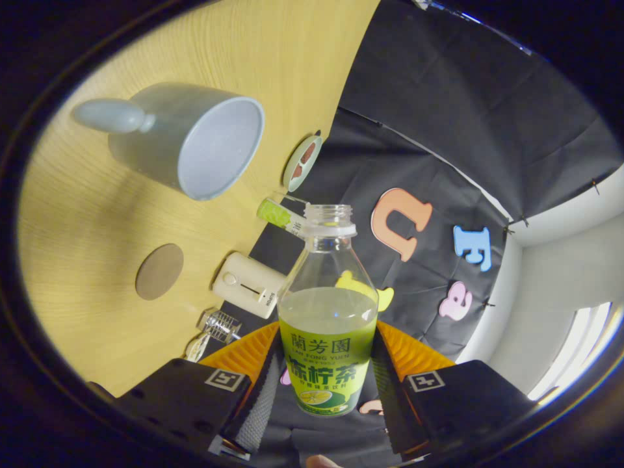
The distance from the camera to the pale blue-grey cup at column 194, row 140 is 8 cm.
Comparing the bottle at column 327, row 312 with the green-capped tube at column 280, row 214, the object at greater depth is the green-capped tube.
The distance separating the green-capped tube at column 280, row 214 and the point at column 467, row 110 is roughly 95 cm.
The range from the camera to the round brown coaster at column 159, row 271 is 24 cm.
Out of the point at column 467, row 110 and the point at column 173, row 134, the one further from the camera is the point at column 467, row 110.
The point at column 344, row 216 lies at roughly 12 cm from the camera.
The bottle at column 327, row 312 lies at a distance from the pale blue-grey cup at column 194, row 140 of about 12 cm.
Going straight from the point at column 387, row 263 to the round brown coaster at column 159, row 271 covers 76 cm.
